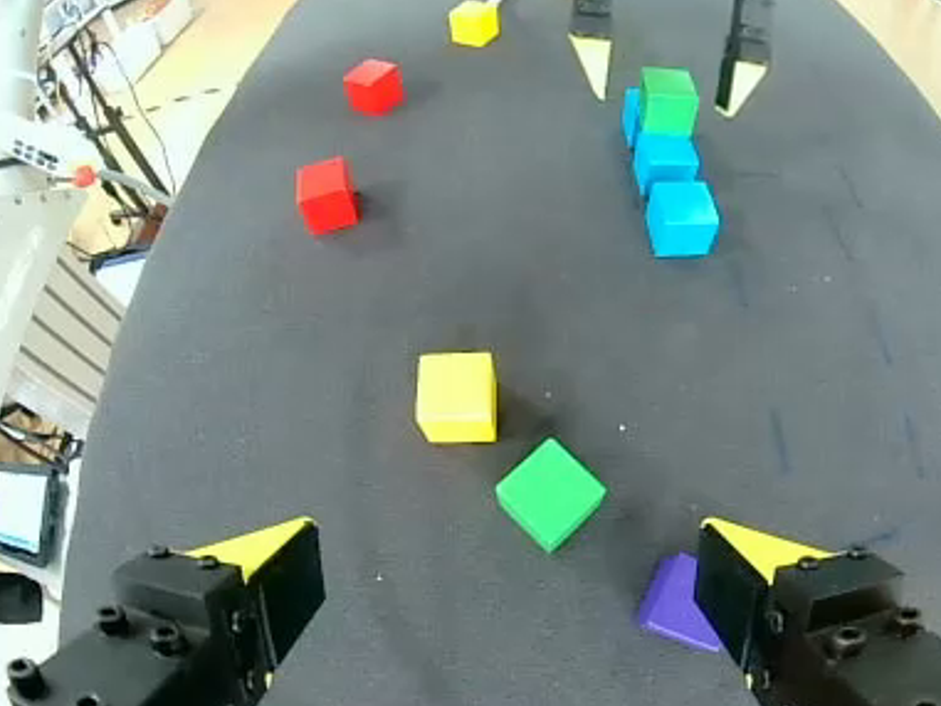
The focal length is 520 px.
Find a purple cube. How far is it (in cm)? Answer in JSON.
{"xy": [680, 606], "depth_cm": 16.3}
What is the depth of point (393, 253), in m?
0.284
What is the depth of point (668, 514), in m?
0.210
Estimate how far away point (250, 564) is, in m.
0.075
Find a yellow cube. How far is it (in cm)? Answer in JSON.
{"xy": [455, 398], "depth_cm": 20.7}
